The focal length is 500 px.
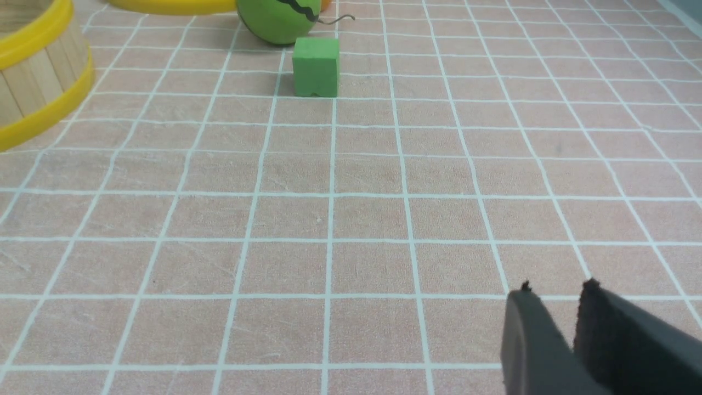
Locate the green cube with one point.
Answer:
(316, 66)

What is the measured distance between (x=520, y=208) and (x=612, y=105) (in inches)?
6.46

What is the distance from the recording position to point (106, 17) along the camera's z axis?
50.1cm

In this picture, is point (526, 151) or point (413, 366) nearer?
point (413, 366)

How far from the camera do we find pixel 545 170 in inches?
13.61

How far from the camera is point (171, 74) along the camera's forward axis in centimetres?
42.4

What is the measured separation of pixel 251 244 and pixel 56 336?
10.4 cm

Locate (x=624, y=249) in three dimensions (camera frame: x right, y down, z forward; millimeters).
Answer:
(155, 25, 294)

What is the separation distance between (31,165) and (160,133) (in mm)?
84

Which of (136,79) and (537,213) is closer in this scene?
(537,213)

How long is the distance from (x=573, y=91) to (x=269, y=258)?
301 millimetres

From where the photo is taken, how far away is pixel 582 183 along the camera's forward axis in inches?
13.30

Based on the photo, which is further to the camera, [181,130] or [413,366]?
[181,130]

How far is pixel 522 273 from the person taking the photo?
0.279m

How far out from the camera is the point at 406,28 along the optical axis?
1.666 ft

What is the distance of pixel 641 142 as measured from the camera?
37.3 cm

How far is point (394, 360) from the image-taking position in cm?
23.8

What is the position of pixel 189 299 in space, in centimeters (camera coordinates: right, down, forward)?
(-8.9, 4.8, 25.8)
